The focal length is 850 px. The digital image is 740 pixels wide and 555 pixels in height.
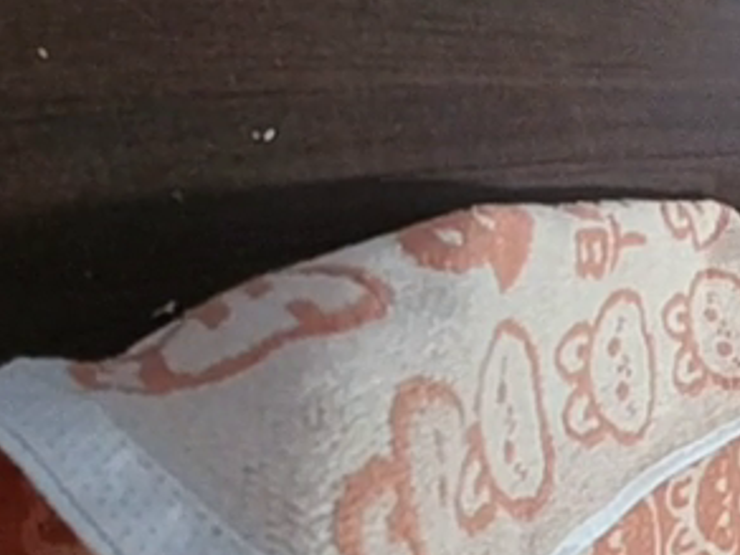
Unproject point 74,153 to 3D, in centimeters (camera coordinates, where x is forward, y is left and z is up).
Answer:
(15.4, 5.5, 2.4)

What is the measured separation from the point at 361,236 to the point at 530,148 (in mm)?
81

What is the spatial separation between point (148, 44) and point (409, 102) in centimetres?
7.7

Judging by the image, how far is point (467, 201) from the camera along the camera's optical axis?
0.768ft

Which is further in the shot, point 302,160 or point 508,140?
point 508,140

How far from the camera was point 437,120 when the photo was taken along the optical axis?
229 millimetres

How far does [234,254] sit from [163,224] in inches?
0.70

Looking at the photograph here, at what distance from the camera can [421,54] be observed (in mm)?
228

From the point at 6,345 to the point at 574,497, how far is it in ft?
0.429

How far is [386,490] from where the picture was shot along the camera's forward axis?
144 millimetres

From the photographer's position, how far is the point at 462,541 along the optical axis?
159mm

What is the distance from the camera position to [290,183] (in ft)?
0.623

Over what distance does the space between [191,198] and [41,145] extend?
0.034 metres

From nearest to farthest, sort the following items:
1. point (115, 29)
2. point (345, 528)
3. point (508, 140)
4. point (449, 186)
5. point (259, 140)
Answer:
point (345, 528) → point (115, 29) → point (259, 140) → point (449, 186) → point (508, 140)

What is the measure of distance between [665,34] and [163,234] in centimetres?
26.2

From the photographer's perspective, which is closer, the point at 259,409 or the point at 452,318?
the point at 259,409

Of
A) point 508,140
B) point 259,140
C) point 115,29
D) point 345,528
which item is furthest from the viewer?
point 508,140

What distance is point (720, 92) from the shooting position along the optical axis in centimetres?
38.1

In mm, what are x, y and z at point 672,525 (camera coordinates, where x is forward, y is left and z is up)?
(288, -111, -88)

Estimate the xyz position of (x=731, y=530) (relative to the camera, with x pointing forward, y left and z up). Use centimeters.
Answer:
(32.7, -15.4, -10.3)

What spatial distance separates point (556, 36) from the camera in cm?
27.9

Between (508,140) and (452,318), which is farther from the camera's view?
(508,140)

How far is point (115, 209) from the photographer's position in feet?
0.523
